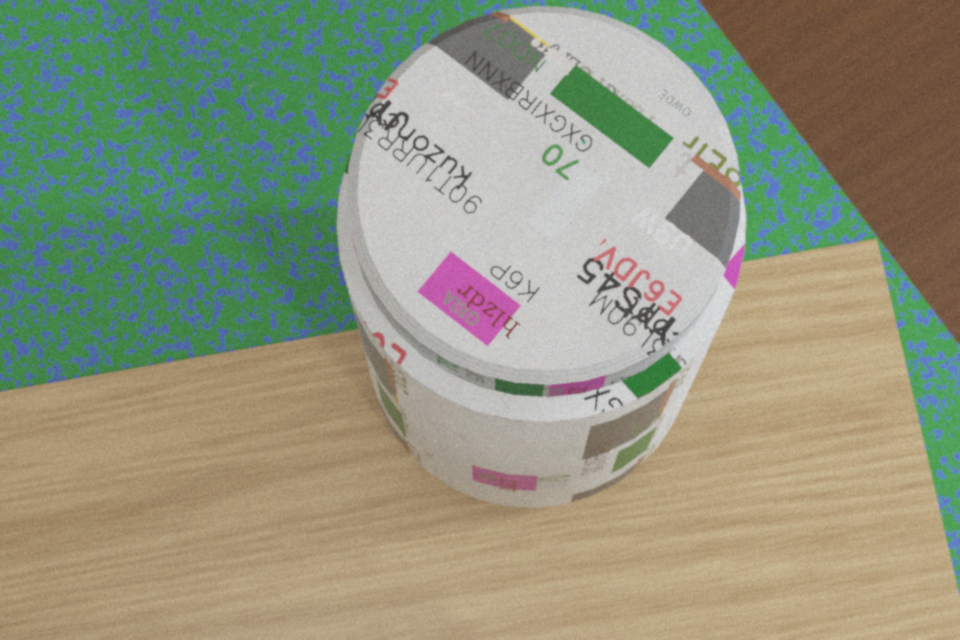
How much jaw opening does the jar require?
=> approximately 0.071 m
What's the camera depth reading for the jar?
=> approximately 0.351 m
